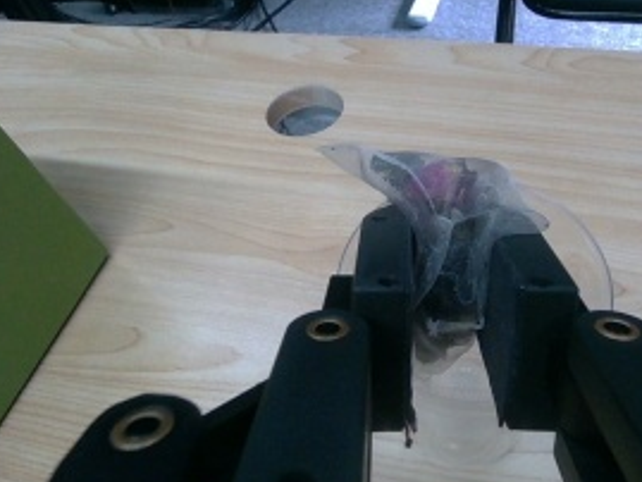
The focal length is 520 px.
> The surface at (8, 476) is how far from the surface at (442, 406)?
about 17.6 centimetres
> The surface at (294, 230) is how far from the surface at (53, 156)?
about 18.0 centimetres
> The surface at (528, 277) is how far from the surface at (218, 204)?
about 24.0 centimetres
